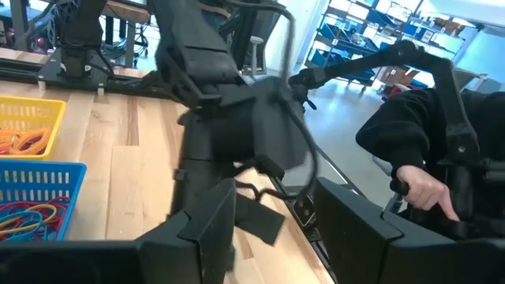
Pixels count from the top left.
How distant is the blue basket at column 35, row 181 from the gripper fingertips? -> Roughly 330 millimeters
